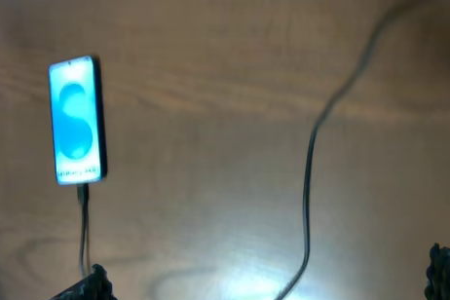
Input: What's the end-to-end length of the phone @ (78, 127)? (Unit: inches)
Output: 6.3
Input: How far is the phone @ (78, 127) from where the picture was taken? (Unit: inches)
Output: 15.8
